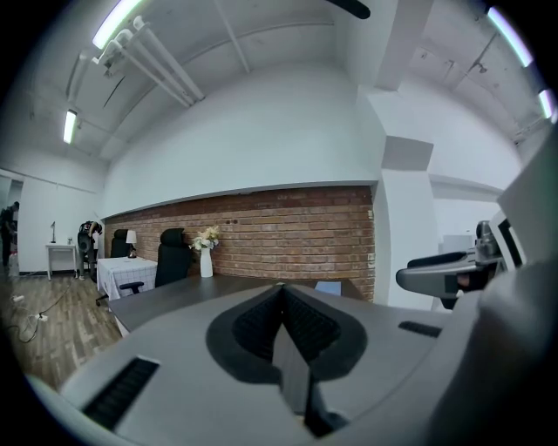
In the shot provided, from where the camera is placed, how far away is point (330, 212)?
35.51 inches

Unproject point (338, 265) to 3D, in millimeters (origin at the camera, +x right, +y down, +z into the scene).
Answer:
(409, 297, 858)

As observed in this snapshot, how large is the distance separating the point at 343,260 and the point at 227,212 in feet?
3.21

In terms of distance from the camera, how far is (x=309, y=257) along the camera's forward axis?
2.959ft

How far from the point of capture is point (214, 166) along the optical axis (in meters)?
0.97

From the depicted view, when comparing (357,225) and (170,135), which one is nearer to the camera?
(357,225)

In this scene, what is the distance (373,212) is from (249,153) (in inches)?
39.80

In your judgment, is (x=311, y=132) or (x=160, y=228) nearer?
(x=311, y=132)

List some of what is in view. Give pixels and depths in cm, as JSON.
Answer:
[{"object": "table", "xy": [173, 292], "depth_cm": 59.8}]

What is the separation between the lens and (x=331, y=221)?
2.937ft

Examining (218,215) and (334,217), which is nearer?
(334,217)

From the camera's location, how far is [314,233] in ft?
2.99

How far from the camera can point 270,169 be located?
86.8cm

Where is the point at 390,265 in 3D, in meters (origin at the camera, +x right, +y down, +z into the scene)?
(0.650, 0.251, 0.629)

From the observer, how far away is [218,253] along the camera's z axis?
1042mm

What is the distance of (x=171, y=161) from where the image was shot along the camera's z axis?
1107 mm

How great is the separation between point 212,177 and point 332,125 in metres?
1.02

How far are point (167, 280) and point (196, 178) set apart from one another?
0.96 meters
